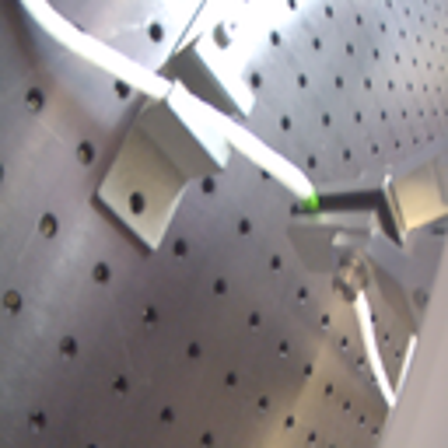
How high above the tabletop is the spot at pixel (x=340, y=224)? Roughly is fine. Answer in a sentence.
Its height is 6 centimetres.

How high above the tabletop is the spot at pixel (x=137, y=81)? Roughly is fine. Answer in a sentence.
Its height is 2 centimetres.

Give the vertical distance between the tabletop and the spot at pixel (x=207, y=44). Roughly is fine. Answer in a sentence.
It's 3 centimetres up.

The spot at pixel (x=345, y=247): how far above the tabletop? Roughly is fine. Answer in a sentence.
Its height is 7 centimetres.

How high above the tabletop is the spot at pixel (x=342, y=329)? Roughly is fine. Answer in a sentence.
It's 0 centimetres up.

